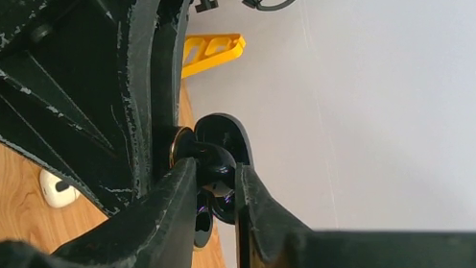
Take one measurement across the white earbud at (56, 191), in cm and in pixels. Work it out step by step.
True size ~ 4.9 cm
Edge pixels: (40, 175), (69, 204)
Size in the image = sqrt((69 - 40)**2 + (204 - 175)**2) = 41 px
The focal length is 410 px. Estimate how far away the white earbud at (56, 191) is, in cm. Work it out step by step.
Depth = focal length * true size / size in the image = 410 * 4.9 / 41 = 49.0 cm
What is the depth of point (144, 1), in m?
0.108
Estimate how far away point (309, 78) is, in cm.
63.0
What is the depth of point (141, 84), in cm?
12.7
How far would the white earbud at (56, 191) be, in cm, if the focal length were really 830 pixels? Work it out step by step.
Depth = focal length * true size / size in the image = 830 * 4.9 / 41 = 99.2 cm
